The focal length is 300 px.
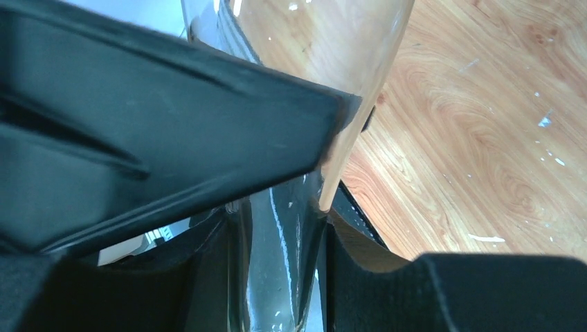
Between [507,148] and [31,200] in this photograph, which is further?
[507,148]

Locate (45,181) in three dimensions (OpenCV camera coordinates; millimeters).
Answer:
(-50, 4, 60)

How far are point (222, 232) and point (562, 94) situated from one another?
0.352 metres

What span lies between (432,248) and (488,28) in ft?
0.854

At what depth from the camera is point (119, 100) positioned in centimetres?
5.3

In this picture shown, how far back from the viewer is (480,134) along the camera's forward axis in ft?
1.078

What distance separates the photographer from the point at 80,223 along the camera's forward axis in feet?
0.200

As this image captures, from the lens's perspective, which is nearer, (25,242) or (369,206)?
(25,242)

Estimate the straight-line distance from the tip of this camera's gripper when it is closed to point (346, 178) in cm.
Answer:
29.9

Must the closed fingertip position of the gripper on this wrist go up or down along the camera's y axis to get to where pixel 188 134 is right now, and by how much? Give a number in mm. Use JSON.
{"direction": "up", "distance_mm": 25}

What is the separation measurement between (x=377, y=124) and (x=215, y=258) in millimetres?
351

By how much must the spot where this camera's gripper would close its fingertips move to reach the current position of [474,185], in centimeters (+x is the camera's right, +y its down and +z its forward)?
(21.6, 0.4, 18.9)

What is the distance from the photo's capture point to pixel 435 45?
1.135 ft

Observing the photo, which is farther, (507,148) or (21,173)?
(507,148)

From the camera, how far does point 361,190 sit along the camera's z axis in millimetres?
423

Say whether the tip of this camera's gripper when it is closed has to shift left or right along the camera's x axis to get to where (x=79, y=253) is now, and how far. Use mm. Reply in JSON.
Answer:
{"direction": "left", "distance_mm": 38}

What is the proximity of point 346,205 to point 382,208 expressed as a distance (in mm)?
54

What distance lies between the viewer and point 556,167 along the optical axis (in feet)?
0.963

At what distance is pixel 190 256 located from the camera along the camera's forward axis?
0.074 meters

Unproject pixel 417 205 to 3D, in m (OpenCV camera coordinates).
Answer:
(0.162, 0.053, 0.379)

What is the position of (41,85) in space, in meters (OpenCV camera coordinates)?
(-0.047, -0.015, 0.055)

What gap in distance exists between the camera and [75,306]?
0.117 feet

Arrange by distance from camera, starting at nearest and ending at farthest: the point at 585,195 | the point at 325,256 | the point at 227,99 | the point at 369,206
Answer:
the point at 227,99, the point at 325,256, the point at 585,195, the point at 369,206

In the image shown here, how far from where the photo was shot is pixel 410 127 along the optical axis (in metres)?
0.373

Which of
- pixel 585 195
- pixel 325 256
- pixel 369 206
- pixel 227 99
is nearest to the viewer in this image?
pixel 227 99

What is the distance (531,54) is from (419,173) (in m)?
0.166

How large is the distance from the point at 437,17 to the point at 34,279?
0.409 metres
